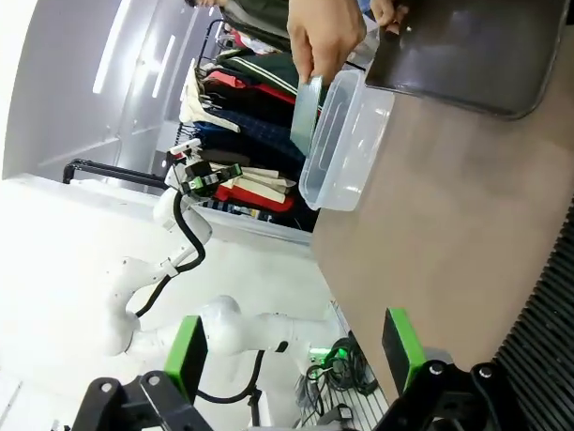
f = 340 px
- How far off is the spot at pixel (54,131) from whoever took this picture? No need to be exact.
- Approx. 222 cm
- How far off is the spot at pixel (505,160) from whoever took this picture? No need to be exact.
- Approx. 36 cm
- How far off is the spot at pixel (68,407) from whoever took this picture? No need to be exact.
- Approx. 214 cm
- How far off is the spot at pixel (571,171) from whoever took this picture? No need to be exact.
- Approx. 26 cm
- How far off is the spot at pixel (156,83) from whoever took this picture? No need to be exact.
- Approx. 491 cm
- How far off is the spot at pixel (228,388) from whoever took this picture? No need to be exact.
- Approx. 189 cm
